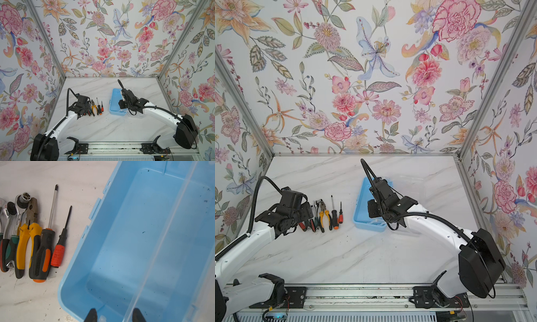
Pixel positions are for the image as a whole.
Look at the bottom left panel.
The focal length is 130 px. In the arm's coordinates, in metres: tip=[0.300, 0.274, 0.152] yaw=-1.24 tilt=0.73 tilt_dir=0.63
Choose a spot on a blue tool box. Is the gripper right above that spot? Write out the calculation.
Blue tool box: pixel (76, 256)
Where the gripper would land: (132, 292)
Gap right in the picture ≈ -0.068 m
Gap up in the picture ≈ 0.051 m
Picture right, in the arm's axes = (cos(yaw), sin(yaw)) = (cos(-1.24), sin(-1.24)) = (0.325, -0.946)
Picture up, in the arm's axes = (-sin(yaw), cos(yaw)) = (0.946, 0.325)
Move = gap right × picture right + gap up × picture up = -0.068 × (0.325, -0.946) + 0.051 × (0.946, 0.325) = (0.026, 0.081) m
New position = tip + move = (0.300, 0.274) + (0.026, 0.081) = (0.326, 0.355) m
Length of the move = √(0.026² + 0.081²) = 0.085 m
Lined up (within 0.02 m)? 0.085 ≥ 0.02, so no
